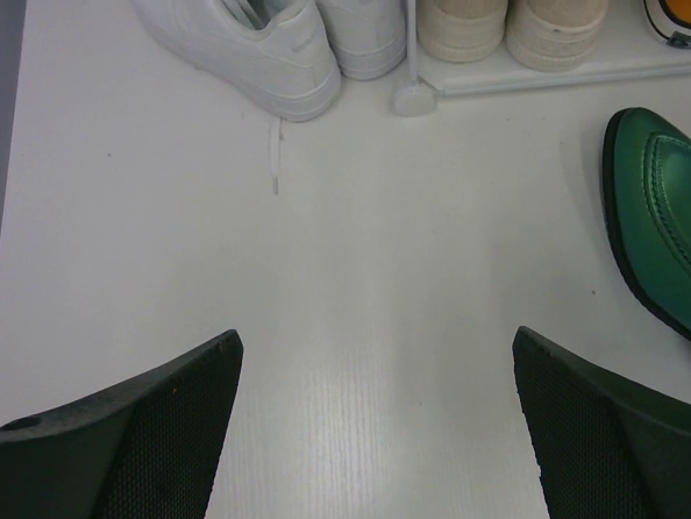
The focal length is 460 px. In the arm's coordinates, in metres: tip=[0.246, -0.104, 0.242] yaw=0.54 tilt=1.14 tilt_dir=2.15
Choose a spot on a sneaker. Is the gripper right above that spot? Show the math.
Sneaker: at (458, 29)
Spot straight below the gripper: (398, 376)
Gap right in the image ≈ 0.058 m
Gap up in the image ≈ 0.283 m
Image right, in the arm's axes = (cos(yaw), sin(yaw)) = (cos(0.54), sin(0.54)) = (0.858, 0.514)
Image up, in the arm's axes = (-sin(yaw), cos(yaw)) = (-0.514, 0.858)
Move = gap right × image right + gap up × image up = 0.058 × (0.858, 0.514) + 0.283 × (-0.514, 0.858) = (-0.096, 0.273) m
Target = tip + move = (0.246, -0.104) + (-0.096, 0.273) = (0.150, 0.169) m
Distance to move = √((-0.096)² + 0.273²) = 0.289 m
Lined up (within 0.02 m)? 0.289 ≥ 0.02, so no
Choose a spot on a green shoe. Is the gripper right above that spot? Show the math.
Green shoe: at (672, 203)
Spot straight below the gripper: (398, 376)
Gap right in the image ≈ 0.209 m
Gap up in the image ≈ 0.122 m
Image right, in the arm's axes = (cos(yaw), sin(yaw)) = (cos(0.54), sin(0.54)) = (0.858, 0.514)
Image up, in the arm's axes = (-sin(yaw), cos(yaw)) = (-0.514, 0.858)
Move = gap right × image right + gap up × image up = 0.209 × (0.858, 0.514) + 0.122 × (-0.514, 0.858) = (0.117, 0.212) m
Target = tip + move = (0.246, -0.104) + (0.117, 0.212) = (0.363, 0.108) m
Distance to move = √(0.117² + 0.212²) = 0.242 m
Lined up (within 0.02 m)? 0.242 ≥ 0.02, so no
